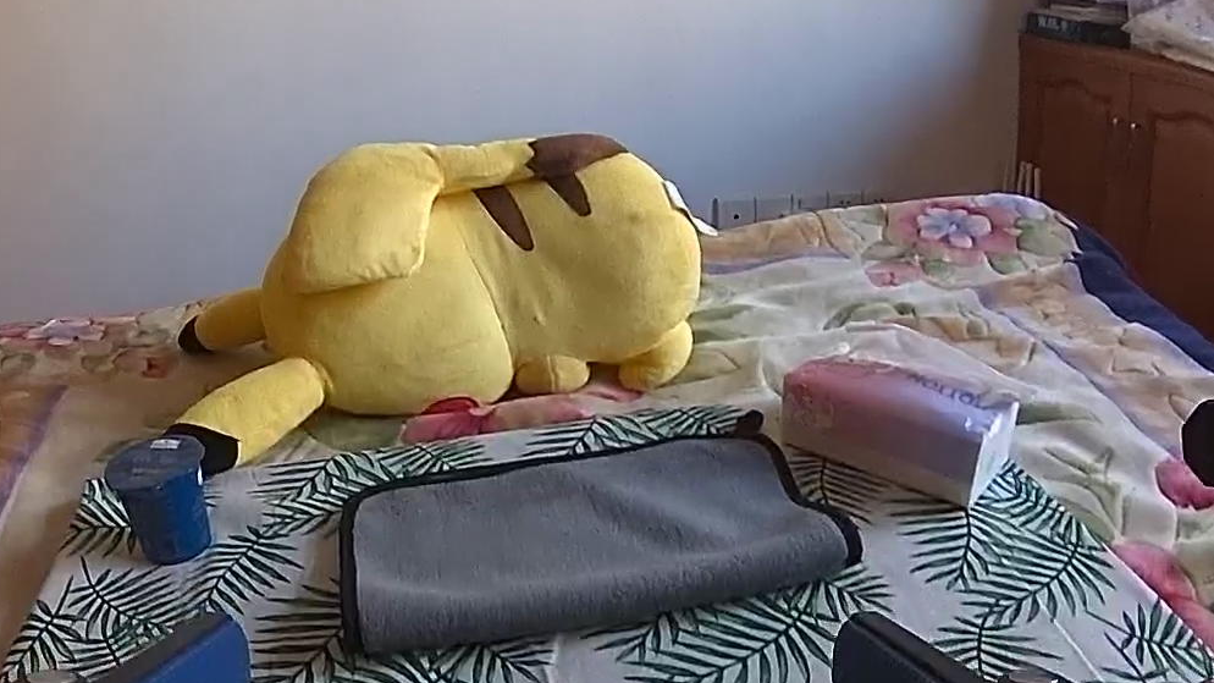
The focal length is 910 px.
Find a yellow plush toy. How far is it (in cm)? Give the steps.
Pixel: (479, 286)
Endpoints: (403, 144), (451, 407)
Span in the image = √((451 − 403)² + (407 − 144)²) = 267 px
True span ≈ 22.7 cm
Distance = focal length × true span ÷ span in the image = 910 × 22.7 ÷ 267 = 77.4 cm
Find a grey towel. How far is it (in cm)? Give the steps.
Pixel: (595, 541)
Endpoints: (339, 577), (829, 508)
Span in the image = √((829 − 339)² + (577 − 508)²) = 495 px
True span ≈ 29.7 cm
Distance = focal length × true span ÷ span in the image = 910 × 29.7 ÷ 495 = 54.6 cm
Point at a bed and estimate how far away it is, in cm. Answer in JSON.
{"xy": [1149, 323], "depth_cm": 84.5}
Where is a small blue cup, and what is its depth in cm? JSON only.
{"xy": [158, 499], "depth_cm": 53.0}
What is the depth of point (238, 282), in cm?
177.2
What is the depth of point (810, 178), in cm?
183.2
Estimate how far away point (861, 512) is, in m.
0.563
